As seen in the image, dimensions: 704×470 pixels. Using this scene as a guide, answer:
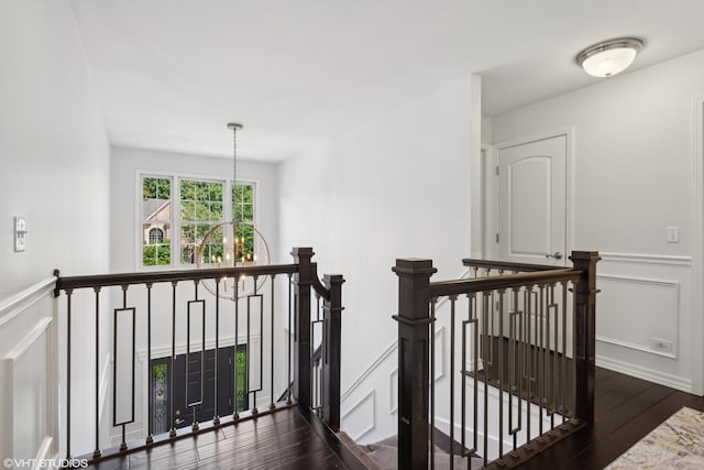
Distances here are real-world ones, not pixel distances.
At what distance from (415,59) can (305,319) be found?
1.99 meters

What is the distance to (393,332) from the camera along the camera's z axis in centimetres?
379

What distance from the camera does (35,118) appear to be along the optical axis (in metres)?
1.52

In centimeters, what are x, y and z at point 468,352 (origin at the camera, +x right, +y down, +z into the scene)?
(92, 93, 295)

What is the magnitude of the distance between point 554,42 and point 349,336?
3.56m

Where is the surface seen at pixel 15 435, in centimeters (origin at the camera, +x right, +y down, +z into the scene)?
(-111, 66, 123)

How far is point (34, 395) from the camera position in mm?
1450

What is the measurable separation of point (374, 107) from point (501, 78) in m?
1.21

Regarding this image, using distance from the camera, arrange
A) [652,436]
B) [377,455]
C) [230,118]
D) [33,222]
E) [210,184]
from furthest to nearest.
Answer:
1. [210,184]
2. [230,118]
3. [377,455]
4. [652,436]
5. [33,222]

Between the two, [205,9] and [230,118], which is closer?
[205,9]

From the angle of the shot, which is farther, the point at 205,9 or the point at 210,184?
the point at 210,184

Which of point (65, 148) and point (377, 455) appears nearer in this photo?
point (65, 148)

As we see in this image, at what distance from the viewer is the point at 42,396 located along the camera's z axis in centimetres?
156

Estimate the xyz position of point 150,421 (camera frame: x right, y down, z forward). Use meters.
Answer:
(-1.08, 1.00, 2.01)

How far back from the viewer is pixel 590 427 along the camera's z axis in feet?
7.12

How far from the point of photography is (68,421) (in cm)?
172

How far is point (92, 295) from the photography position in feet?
11.1

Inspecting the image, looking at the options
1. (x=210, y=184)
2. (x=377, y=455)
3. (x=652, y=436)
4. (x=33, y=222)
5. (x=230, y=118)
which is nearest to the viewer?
(x=33, y=222)

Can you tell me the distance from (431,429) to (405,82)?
8.50 feet

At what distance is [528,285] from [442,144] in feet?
5.47

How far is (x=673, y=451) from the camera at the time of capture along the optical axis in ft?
6.20

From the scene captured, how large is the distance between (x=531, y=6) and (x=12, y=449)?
301 cm

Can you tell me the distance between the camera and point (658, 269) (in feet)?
9.26
